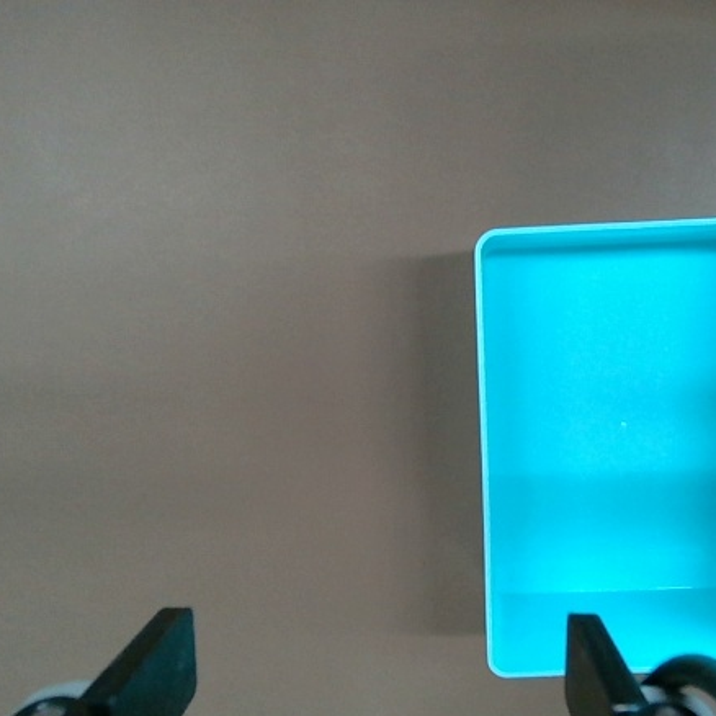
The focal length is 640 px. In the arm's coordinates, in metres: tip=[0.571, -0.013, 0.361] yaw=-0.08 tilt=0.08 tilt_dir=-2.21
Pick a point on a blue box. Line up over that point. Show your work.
Blue box: pixel (664, 358)
Going straight down, the gripper lands at: (429, 385)
Gap right in the picture ≈ 0.189 m
Gap up in the picture ≈ 0.021 m
Picture right, in the arm's axes = (cos(yaw), sin(yaw)) = (cos(-0.08), sin(-0.08)) = (0.997, -0.080)
Picture up, in the arm's axes = (-sin(yaw), cos(yaw)) = (0.080, 0.997)
Move = gap right · picture right + gap up · picture up = 0.189 · (0.997, -0.080) + 0.021 · (0.080, 0.997) = (0.190, 0.006) m
Target = tip + move = (0.571, -0.013) + (0.190, 0.006) = (0.761, -0.007) m
Length of the move = √(0.190² + 0.006²) = 0.190 m
Lined up before moving (within 0.02 m)? 0.190 ≥ 0.02, so no
